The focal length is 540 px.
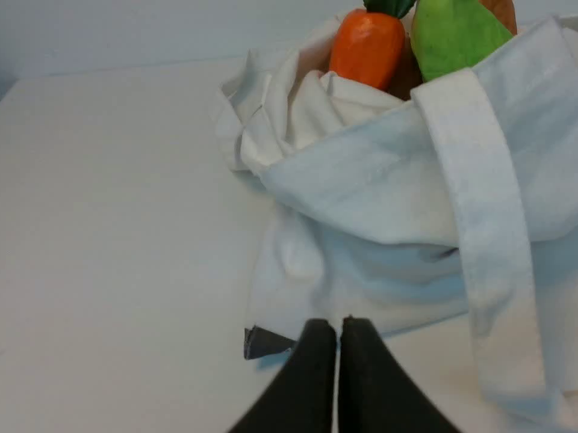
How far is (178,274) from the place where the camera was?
13.02 inches

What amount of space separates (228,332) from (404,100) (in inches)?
6.35

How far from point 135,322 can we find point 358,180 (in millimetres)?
154

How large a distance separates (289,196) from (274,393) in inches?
6.35

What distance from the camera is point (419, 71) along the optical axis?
0.302 meters

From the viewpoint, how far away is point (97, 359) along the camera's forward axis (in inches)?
11.36

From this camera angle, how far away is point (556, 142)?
248 millimetres

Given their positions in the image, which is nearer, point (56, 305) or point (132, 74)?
point (56, 305)

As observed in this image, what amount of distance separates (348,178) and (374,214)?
0.064 feet

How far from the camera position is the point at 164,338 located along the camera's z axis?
295 mm

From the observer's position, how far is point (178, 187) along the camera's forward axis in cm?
39.9

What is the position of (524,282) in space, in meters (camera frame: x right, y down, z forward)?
(0.091, 0.026, 0.205)

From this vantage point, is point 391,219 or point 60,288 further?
point 60,288

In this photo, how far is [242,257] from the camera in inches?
13.22

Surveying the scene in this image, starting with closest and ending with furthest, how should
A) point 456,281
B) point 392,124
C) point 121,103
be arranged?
point 392,124 → point 456,281 → point 121,103

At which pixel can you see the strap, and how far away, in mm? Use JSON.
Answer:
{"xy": [481, 210], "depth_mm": 199}

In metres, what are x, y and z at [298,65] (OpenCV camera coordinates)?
(0.006, -0.086, 0.312)

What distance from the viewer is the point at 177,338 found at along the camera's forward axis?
0.963 ft
